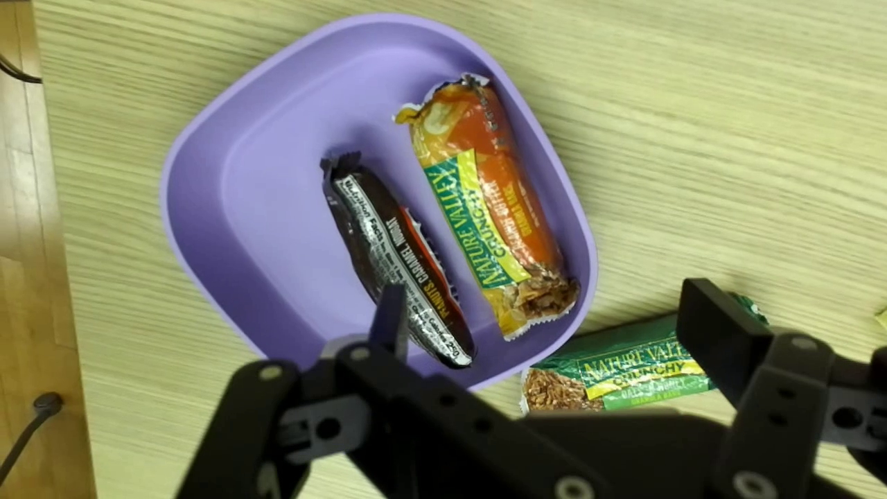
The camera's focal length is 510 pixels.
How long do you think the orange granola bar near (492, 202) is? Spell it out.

twelve centimetres

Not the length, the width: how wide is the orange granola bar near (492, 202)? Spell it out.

four centimetres

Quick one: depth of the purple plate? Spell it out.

twenty-six centimetres

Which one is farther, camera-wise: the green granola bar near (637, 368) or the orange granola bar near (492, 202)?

the green granola bar

